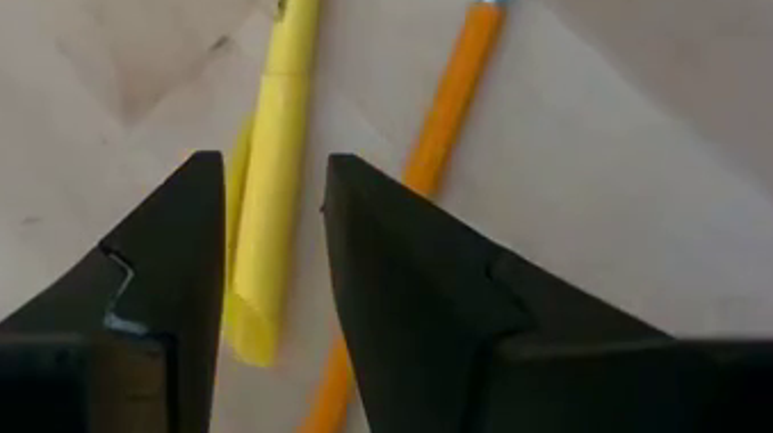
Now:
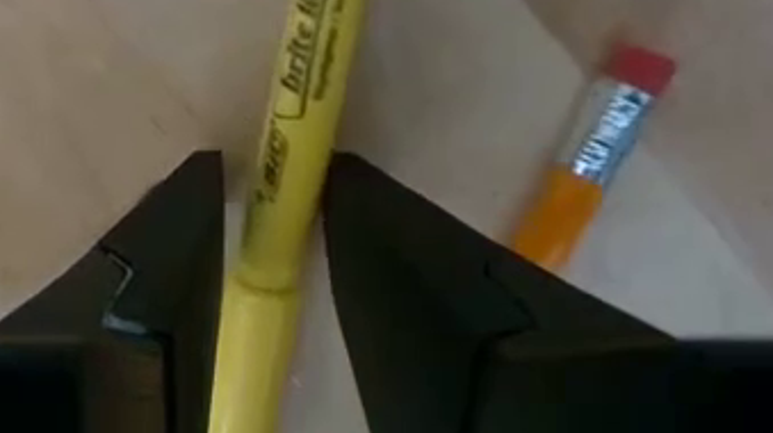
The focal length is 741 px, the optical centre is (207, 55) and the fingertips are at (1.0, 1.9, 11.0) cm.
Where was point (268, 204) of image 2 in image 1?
[279, 23]
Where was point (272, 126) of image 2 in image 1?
out of view
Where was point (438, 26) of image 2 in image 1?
out of view
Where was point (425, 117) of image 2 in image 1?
out of view
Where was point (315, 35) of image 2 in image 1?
out of view
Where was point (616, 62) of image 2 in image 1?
out of view
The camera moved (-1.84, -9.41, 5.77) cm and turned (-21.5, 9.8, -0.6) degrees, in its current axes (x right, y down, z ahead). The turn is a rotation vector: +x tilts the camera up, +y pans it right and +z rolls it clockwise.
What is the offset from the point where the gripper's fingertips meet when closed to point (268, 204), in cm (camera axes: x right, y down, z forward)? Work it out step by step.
Same point in image 1: (279, 23)
Lens distortion: small
With the camera's turn undone = (279, 23) rotated by (21.5, -9.8, 0.6) degrees = (153, -275)
Disparity in y = -275 - 204 = -479 px
Pixels from centre = -275 - 55 = -330 px
Depth = (focal length · move down - pixels from centre · move ahead) / disparity = (741 · (-9.41) - (-330) · 5.77) / (-479) = (-6972.81 - (-1904.1)) / (-479) = -5068.71 / (-479) = 10.6 cm
Right of the camera = (x - centre x) · depth / focal length = (268 - 207) · 10.6 / 741 = 0.9 cm
Down from the camera = (y - centre y) · depth / focal length = (204 - 55) · 10.6 / 741 = 2.1 cm
From the fingertips = (right, down, depth) - fingertips = (0.9, 2.1, 10.6) - (1.0, 1.9, 11.0) = (-0.1, 0.2, -0.4) cm
If I closed now, would that point be between the fingertips? yes
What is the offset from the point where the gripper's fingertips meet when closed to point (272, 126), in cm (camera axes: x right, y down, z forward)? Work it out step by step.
Same point in image 1: out of view, so can't triangulate
Depth ≈ 10.6 cm
Right of the camera = (x - centre x) · depth / focal length = (272 - 207) · 10.6 / 741 = 0.9 cm
Down from the camera = (y - centre y) · depth / focal length = (126 - 55) · 10.6 / 741 = 1.0 cm
From the fingertips = (right, down, depth) - fingertips = (0.9, 1.0, 10.6) - (1.0, 1.9, 11.0) = (-0.1, -0.9, -0.4) cm
If I closed now, would that point be between the fingertips? yes
